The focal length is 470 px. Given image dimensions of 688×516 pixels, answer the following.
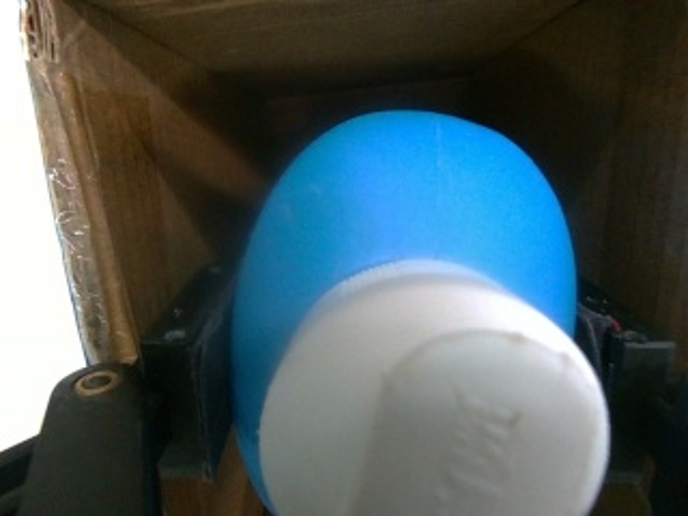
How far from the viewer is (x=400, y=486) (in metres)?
0.05

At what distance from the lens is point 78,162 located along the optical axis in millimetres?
65

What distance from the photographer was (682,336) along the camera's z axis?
0.07 meters

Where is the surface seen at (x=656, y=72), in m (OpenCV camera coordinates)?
(0.053, -0.032, 0.080)

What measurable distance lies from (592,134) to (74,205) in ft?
0.29

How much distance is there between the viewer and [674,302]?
6.6 centimetres

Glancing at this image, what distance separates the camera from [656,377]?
0.07 meters

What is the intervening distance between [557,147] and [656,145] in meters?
0.02

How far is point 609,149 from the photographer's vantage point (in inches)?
3.34

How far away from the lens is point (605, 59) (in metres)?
0.09

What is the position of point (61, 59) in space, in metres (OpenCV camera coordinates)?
(-0.039, -0.028, 0.064)

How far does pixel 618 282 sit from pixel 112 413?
8.0 cm

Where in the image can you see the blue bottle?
(407, 280)

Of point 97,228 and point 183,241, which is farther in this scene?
point 183,241

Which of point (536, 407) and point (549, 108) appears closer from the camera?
point (536, 407)

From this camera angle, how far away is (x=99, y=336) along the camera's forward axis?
65mm

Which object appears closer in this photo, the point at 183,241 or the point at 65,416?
the point at 65,416
